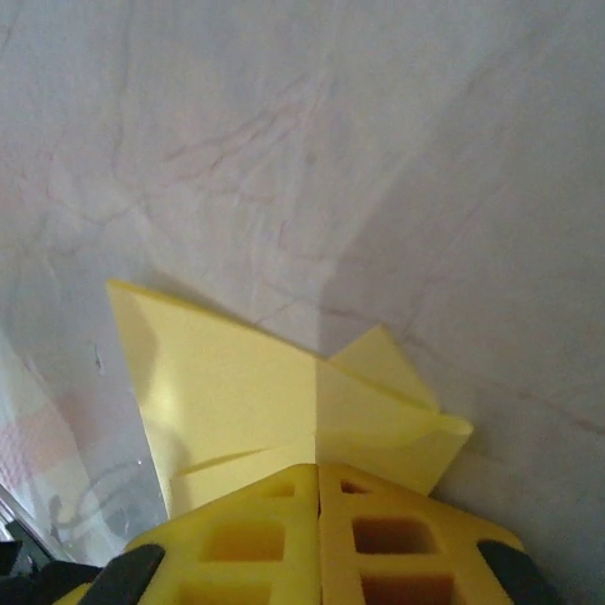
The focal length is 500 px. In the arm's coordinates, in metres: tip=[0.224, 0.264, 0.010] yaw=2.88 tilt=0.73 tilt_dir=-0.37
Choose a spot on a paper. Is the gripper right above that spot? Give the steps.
Paper: pixel (236, 380)
Where the gripper would land: (326, 485)
Gap right in the picture ≈ -0.023 m
Gap up in the picture ≈ 0.016 m
Picture right, in the arm's axes = (cos(yaw), sin(yaw)) = (cos(2.88), sin(2.88)) = (-0.966, 0.259)
Picture up, in the arm's axes = (-sin(yaw), cos(yaw)) = (-0.259, -0.966)
Move = gap right * picture right + gap up * picture up = -0.023 * (-0.966, 0.259) + 0.016 * (-0.259, -0.966) = (0.018, -0.021) m
Goal = tip + move = (0.224, 0.264) + (0.018, -0.021) = (0.242, 0.243) m
Distance to move = sqrt(0.018^2 + (-0.021)^2) = 0.028 m
Lined up (within 0.02 m)? 0.028 >= 0.02, so no
